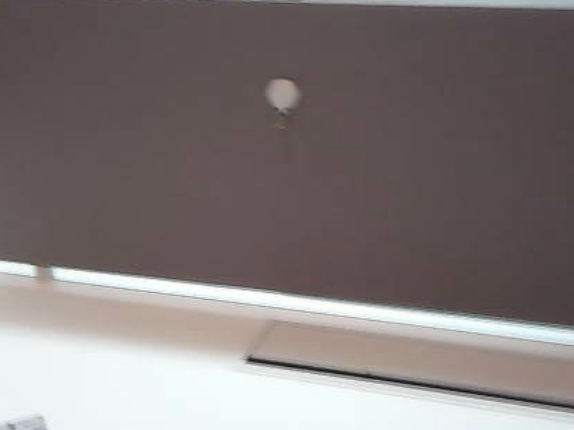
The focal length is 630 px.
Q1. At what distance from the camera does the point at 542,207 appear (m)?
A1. Approximately 0.619 metres.

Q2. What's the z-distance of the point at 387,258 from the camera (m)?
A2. Approximately 0.681 metres.

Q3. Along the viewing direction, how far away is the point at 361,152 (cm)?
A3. Approximately 65.6 centimetres.

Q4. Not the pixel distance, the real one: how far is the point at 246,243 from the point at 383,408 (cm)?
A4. Approximately 25.9 centimetres.

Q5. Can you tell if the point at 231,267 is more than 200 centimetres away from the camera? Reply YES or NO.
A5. NO.

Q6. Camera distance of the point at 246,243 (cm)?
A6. Approximately 72.4 centimetres.

